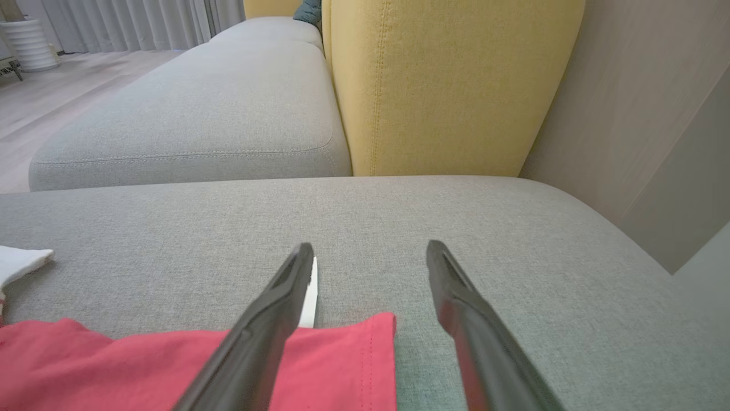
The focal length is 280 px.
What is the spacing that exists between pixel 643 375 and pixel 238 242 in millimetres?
311

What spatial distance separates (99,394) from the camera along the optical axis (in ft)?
0.447

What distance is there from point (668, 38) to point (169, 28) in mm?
3902

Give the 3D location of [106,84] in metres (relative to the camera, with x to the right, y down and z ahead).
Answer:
(-1.807, -1.001, 1.883)

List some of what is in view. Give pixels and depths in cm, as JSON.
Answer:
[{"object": "yellow cushion", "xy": [450, 86], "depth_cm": 39.1}]

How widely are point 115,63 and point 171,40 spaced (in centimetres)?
72.5

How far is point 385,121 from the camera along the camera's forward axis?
0.426 metres

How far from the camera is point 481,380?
0.210ft

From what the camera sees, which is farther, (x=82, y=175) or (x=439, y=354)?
(x=82, y=175)

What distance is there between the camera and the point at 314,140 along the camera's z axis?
1.701 feet

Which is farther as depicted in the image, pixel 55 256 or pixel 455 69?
pixel 455 69

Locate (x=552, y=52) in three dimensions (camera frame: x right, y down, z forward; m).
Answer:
(0.260, -0.243, 0.379)

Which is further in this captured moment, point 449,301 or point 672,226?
point 672,226

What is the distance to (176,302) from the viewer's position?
0.190 meters

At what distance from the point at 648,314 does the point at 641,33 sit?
34.7cm

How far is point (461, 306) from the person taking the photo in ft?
0.264

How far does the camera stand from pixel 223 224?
26.0cm

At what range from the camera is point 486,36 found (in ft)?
1.165
